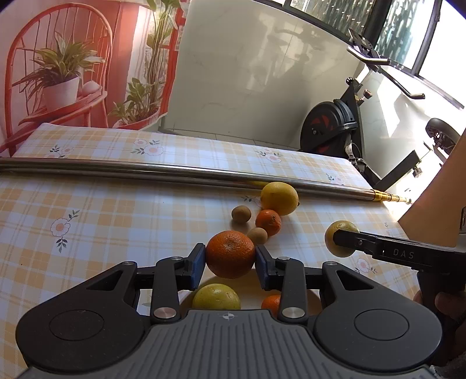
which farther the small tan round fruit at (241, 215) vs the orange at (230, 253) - The small tan round fruit
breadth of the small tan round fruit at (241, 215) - 1 inch
